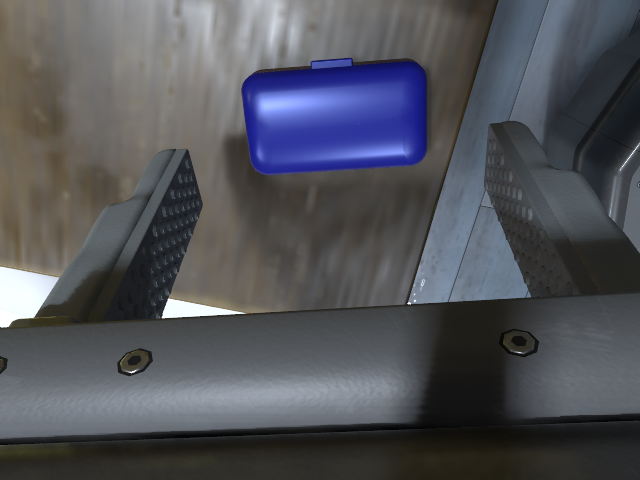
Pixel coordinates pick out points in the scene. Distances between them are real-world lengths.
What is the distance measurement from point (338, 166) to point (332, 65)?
0.110 ft

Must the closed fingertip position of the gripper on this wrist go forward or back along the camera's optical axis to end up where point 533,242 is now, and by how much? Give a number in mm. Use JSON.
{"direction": "back", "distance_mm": 43}

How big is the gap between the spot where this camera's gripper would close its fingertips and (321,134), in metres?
0.03

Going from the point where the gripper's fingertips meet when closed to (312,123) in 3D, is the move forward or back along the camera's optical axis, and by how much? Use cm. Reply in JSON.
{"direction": "forward", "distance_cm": 2.2}

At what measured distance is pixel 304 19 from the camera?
18.9 cm

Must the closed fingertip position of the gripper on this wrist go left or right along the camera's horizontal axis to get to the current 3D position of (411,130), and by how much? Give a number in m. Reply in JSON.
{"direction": "right", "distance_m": 0.025}

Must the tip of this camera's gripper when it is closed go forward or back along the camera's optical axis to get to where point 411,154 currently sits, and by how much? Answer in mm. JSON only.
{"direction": "forward", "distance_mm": 26}

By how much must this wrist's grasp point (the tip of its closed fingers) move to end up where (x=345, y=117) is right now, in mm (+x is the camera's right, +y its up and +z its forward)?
(3, 19, 21)

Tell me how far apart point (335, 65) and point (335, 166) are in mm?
34

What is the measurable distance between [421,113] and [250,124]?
5.7 cm

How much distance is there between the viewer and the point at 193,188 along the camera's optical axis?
6.35 inches

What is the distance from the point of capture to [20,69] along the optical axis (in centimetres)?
20.0

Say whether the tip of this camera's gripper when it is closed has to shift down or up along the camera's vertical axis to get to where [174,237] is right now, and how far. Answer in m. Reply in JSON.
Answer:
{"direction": "down", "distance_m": 0.021}

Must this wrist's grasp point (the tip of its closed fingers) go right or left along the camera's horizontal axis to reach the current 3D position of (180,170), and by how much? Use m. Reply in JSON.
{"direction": "left", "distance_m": 0.044}

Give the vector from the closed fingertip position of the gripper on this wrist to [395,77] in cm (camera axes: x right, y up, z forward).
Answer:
(1.9, 3.1, 1.7)

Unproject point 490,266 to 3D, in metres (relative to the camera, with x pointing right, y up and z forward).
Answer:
(0.320, -0.050, 1.037)

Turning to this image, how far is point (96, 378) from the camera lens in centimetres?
7.3

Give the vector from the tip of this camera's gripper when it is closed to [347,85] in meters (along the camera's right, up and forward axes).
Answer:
(0.004, 0.029, 0.018)

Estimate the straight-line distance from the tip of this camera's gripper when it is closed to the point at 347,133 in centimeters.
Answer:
2.7

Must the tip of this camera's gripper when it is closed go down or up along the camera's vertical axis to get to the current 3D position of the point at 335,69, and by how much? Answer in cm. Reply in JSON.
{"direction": "up", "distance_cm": 3.4}
